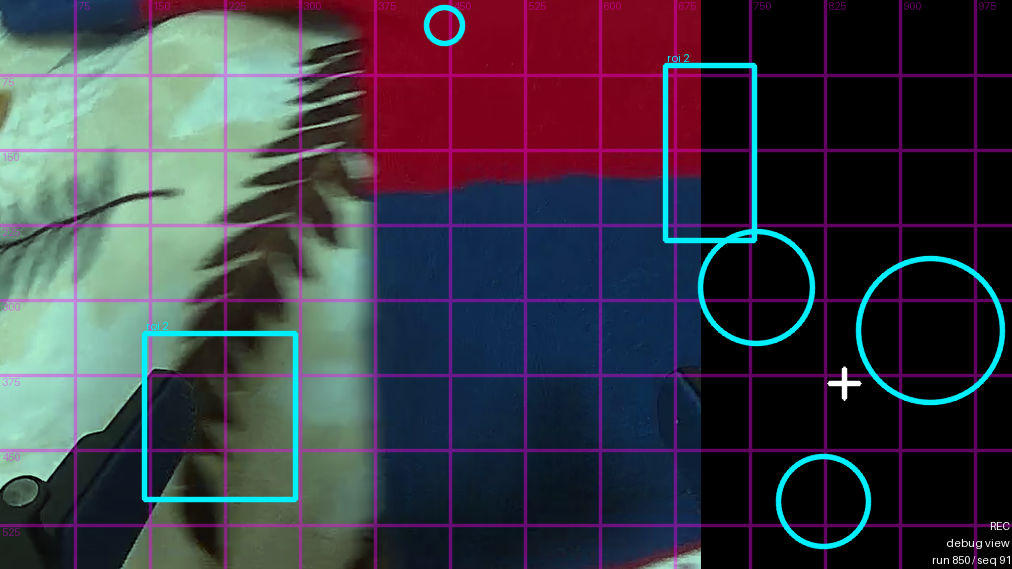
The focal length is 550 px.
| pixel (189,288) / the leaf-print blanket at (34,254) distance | 89 mm. |
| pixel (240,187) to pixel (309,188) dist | 27 mm. |
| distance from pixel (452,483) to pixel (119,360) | 125 mm. |
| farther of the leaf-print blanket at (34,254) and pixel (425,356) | The leaf-print blanket at (34,254). |
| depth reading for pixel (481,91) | 207 mm. |
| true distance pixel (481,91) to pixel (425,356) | 112 mm. |
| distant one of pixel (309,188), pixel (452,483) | Pixel (309,188). |
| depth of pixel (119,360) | 192 mm. |
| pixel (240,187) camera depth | 207 mm. |
